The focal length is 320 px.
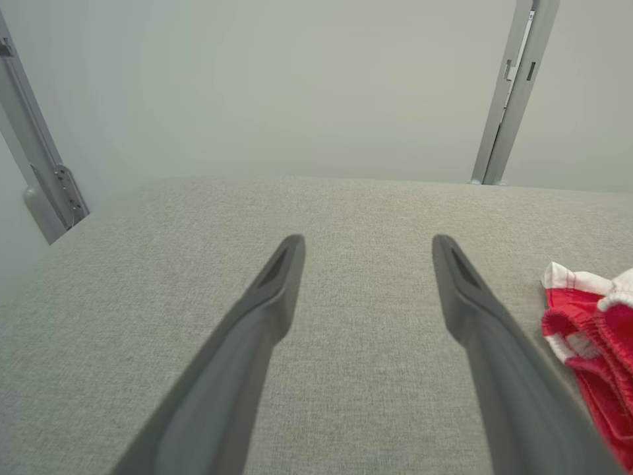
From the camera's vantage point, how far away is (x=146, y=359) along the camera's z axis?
0.736ft

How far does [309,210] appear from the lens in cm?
36.2

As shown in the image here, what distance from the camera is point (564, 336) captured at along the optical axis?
19.5 centimetres

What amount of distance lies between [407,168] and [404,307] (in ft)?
1.77

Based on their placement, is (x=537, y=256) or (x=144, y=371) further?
(x=537, y=256)

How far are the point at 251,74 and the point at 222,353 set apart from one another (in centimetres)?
67.8

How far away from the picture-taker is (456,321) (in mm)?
81

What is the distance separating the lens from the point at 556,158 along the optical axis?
2.142 feet

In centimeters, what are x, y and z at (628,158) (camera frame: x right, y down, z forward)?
(70.3, -17.9, 62.5)

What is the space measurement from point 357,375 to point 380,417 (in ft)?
0.09

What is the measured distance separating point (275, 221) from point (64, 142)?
28.14 inches

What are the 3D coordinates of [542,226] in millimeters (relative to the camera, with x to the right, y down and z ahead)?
(248, -12, 324)

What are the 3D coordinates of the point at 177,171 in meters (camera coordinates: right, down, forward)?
(-0.323, -0.157, 0.788)

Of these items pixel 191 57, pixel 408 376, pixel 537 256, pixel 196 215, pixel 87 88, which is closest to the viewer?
pixel 408 376

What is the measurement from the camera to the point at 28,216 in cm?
69.3

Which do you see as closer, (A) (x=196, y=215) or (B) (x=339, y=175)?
(A) (x=196, y=215)

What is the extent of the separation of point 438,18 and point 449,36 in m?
0.04

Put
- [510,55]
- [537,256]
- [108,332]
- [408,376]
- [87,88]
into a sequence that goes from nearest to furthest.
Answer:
[408,376] < [108,332] < [537,256] < [510,55] < [87,88]

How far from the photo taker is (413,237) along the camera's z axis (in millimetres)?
312

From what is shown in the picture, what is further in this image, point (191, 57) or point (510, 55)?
point (191, 57)

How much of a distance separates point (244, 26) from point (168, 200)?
0.40m

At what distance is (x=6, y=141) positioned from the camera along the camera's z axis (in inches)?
25.01

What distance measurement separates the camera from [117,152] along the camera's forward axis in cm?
77.5
